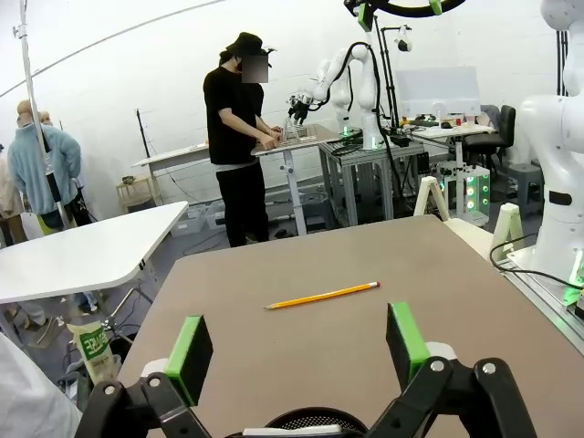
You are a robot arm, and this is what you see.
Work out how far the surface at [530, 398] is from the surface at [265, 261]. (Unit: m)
0.52 m or so.
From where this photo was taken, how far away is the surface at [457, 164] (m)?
The camera is 2.24 m from the surface at [457, 164].
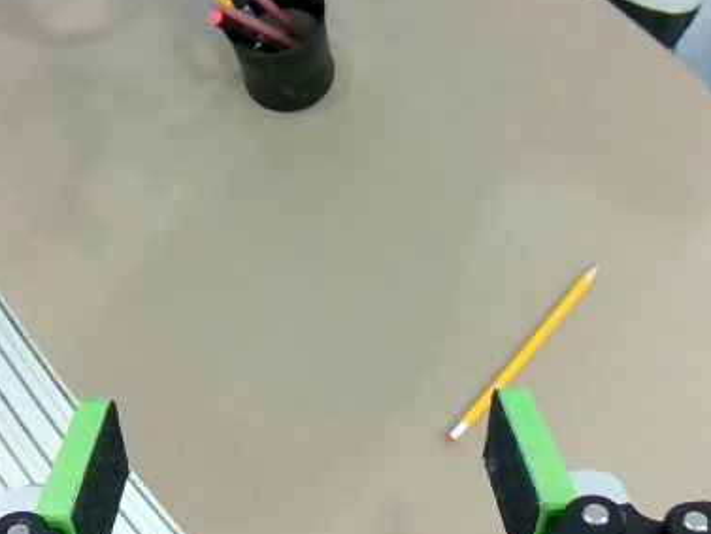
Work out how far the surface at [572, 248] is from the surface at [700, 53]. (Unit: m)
1.42 m or so.
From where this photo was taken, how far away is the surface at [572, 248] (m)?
The camera is 0.55 m from the surface at [572, 248].
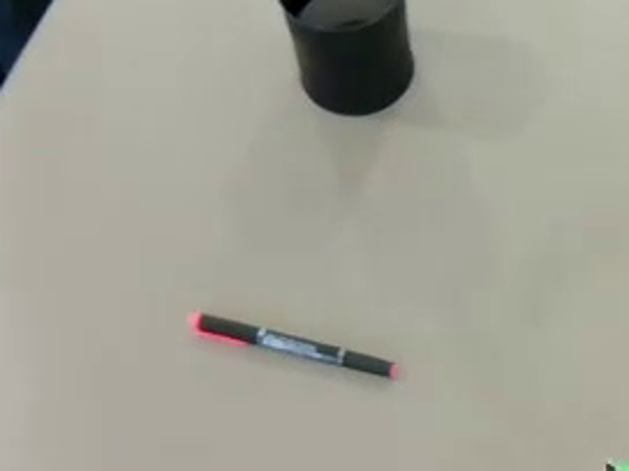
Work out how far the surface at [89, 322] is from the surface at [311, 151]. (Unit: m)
0.19 m or so.
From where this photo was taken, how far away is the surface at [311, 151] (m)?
The camera is 0.58 m from the surface at [311, 151].
